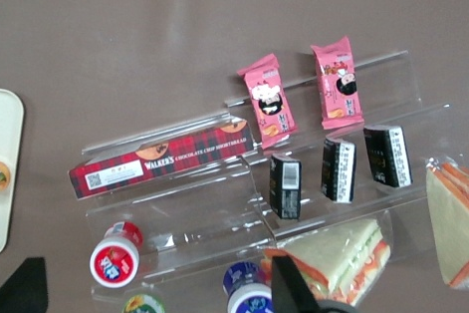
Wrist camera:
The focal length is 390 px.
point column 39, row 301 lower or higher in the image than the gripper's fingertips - lower
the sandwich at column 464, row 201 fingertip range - 0.391 meters
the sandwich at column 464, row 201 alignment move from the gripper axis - right by 0.302 meters and down by 0.056 meters
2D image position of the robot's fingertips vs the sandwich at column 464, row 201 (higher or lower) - lower
